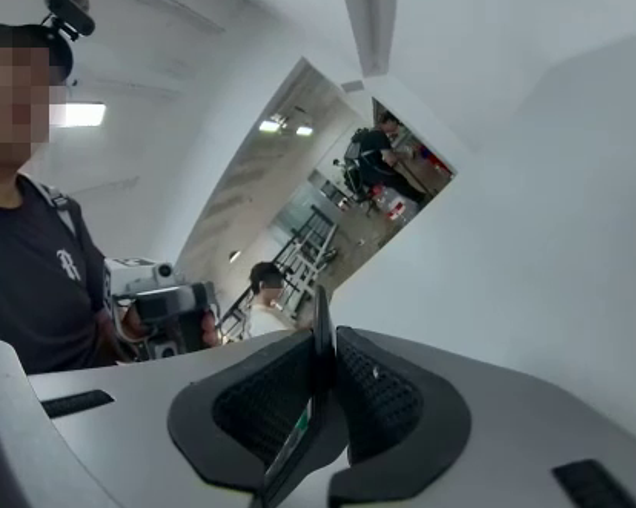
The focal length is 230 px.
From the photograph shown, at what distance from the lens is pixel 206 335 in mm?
235

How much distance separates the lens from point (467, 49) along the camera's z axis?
0.526m

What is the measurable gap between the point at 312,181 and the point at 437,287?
409.5 cm

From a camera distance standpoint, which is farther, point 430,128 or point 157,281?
point 430,128

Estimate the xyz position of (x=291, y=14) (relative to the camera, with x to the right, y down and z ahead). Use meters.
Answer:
(-0.191, -1.634, 1.091)

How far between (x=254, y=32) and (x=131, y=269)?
239.1 centimetres

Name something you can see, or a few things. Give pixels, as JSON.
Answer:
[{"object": "calculator", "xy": [318, 349]}]

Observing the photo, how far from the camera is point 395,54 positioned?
997 mm

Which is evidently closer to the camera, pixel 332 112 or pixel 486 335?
pixel 486 335

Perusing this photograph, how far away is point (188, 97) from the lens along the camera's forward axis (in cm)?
189.4

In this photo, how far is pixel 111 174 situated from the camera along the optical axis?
204.0 cm

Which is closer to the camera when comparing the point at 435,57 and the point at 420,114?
the point at 435,57

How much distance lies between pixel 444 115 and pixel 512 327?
161.7cm

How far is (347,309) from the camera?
1.854ft

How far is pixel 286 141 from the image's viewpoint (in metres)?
4.095

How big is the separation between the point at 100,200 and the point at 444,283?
3426 millimetres

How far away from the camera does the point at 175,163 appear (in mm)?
2264

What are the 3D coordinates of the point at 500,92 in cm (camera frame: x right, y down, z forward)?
(68.9, -57.2, 60.1)
